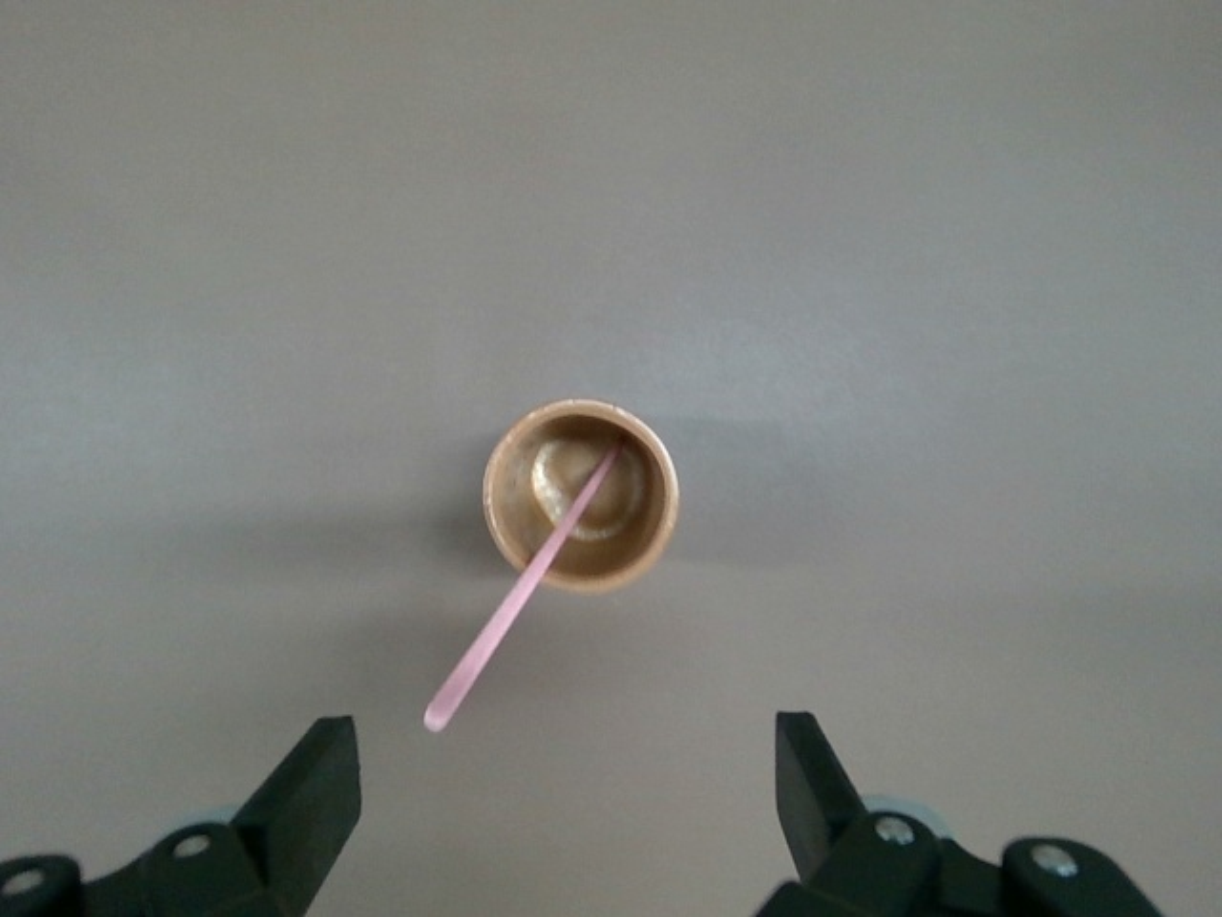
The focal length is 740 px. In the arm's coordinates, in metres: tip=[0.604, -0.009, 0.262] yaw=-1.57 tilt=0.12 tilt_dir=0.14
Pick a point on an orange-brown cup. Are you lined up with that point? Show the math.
Orange-brown cup: at (608, 524)
Spot straight below the gripper: (601, 567)
Gap right in the picture ≈ 0.005 m
Gap up in the picture ≈ 0.026 m
Picture right, in the arm's axes = (cos(yaw), sin(yaw)) = (cos(-1.57), sin(-1.57)) = (0.001, -1.000)
Picture up, in the arm's axes = (-sin(yaw), cos(yaw)) = (1.000, 0.001)
Move = gap right * picture right + gap up * picture up = 0.005 * (0.001, -1.000) + 0.026 * (1.000, 0.001) = (0.026, -0.005) m
New position = tip + move = (0.604, -0.009) + (0.026, -0.005) = (0.630, -0.014) m
Length of the move = sqrt(0.026^2 + (-0.005)^2) = 0.026 m
Lined up (within 0.02 m)? 0.026 >= 0.02, so no
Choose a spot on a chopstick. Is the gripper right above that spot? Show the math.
Chopstick: at (516, 602)
Spot straight below the gripper: (601, 567)
Gap right in the picture ≈ -0.025 m
Gap up in the picture ≈ 0.010 m (as if seen from straight overhead; perspective puts the point's pixel below the landing spot)
Picture right, in the arm's axes = (cos(yaw), sin(yaw)) = (cos(-1.57), sin(-1.57)) = (0.001, -1.000)
Picture up, in the arm's axes = (-sin(yaw), cos(yaw)) = (1.000, 0.001)
Move = gap right * picture right + gap up * picture up = -0.025 * (0.001, -1.000) + 0.010 * (1.000, 0.001) = (0.010, 0.025) m
New position = tip + move = (0.604, -0.009) + (0.010, 0.025) = (0.614, 0.016) m
Length of the move = sqrt(0.010^2 + 0.025^2) = 0.027 m
Lined up (within 0.02 m)? 0.027 >= 0.02, so no
